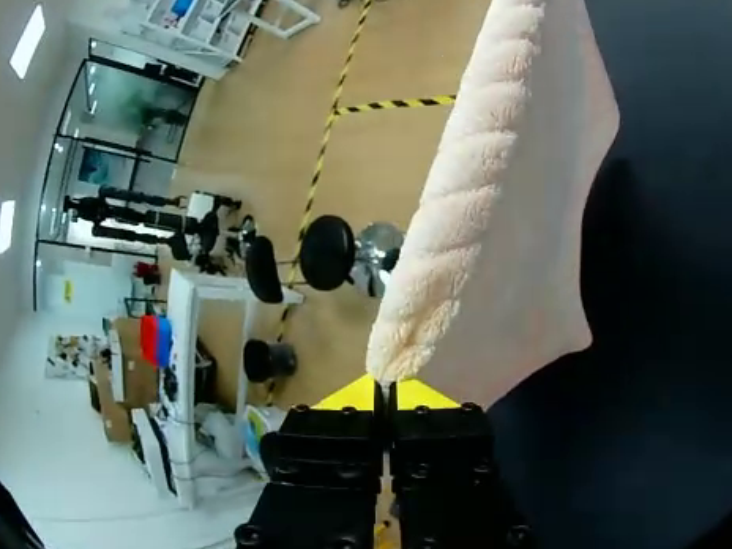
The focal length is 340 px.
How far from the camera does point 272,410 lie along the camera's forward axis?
6.007 ft

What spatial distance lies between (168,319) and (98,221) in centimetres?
105.5

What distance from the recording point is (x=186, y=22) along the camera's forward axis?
227.5 cm

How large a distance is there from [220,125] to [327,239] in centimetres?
255.1

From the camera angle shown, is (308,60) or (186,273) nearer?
(186,273)

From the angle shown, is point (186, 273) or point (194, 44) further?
point (194, 44)

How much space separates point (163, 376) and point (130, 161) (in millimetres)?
3317

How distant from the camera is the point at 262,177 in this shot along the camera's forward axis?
7.484ft

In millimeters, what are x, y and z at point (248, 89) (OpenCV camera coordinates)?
(-1128, -1708, 2647)

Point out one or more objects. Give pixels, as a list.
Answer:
- towel [510,171]

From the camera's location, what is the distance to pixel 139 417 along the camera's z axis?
1479 mm

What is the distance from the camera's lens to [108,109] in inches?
109.33

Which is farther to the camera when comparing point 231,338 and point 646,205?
point 231,338

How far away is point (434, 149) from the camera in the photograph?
54.62 inches

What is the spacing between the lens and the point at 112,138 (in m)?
3.00

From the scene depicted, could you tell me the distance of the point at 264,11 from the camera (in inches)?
107.58

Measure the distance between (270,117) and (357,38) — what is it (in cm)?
92.5

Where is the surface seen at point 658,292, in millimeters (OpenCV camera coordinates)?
(382, 35, 314)
